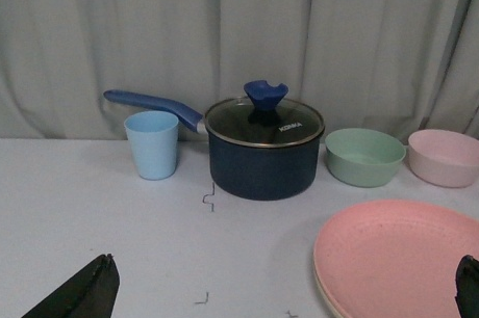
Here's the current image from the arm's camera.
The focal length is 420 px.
* **the green bowl @ (361, 169) grip opening:** 0.112 metres.
* **camera range to the pink plate @ (387, 254):** 0.470 metres.
